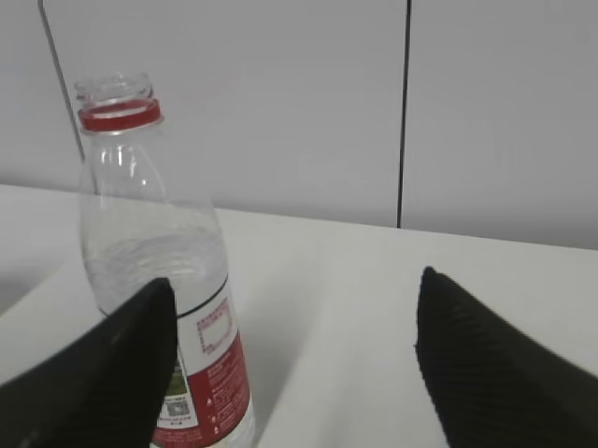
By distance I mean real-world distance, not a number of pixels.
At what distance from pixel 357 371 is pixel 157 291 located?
23.4cm

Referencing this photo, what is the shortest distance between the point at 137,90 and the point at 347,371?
224mm

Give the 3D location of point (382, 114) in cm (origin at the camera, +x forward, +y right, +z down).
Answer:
(48.5, 8.6, -9.9)

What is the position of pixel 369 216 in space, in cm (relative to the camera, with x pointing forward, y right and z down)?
(54.8, 8.2, 1.0)

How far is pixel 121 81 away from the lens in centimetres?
18.6

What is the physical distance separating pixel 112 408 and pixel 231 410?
0.572ft

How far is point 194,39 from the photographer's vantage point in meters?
0.510

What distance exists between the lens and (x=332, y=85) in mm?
486

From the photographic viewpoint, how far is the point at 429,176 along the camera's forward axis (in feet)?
1.651

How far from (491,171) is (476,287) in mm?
149

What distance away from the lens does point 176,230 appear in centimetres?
19.8

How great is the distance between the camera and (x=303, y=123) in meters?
0.519

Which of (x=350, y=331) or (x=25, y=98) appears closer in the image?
(x=350, y=331)

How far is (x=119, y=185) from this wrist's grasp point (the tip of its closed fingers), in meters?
0.103

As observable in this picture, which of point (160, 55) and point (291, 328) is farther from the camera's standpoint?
point (160, 55)

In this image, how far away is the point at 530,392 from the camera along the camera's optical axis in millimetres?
70

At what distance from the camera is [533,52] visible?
1.355 feet

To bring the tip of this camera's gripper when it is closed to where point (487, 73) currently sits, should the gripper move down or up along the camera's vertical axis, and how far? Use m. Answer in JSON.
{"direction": "up", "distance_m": 0.152}

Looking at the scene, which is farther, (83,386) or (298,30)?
(298,30)

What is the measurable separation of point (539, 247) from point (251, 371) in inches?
11.69

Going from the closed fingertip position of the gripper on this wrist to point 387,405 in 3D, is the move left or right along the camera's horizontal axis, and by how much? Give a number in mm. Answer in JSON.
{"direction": "right", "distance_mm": 54}

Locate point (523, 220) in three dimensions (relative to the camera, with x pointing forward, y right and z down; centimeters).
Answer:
(49.3, 23.7, 1.4)

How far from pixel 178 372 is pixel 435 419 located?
157mm

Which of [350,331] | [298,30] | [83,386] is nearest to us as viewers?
[83,386]

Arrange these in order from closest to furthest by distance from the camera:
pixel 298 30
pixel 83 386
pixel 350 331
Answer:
pixel 83 386, pixel 350 331, pixel 298 30

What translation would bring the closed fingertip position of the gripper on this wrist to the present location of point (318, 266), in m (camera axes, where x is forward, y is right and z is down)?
(0.314, 0.017, 0.031)

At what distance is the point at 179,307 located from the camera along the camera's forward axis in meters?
0.202
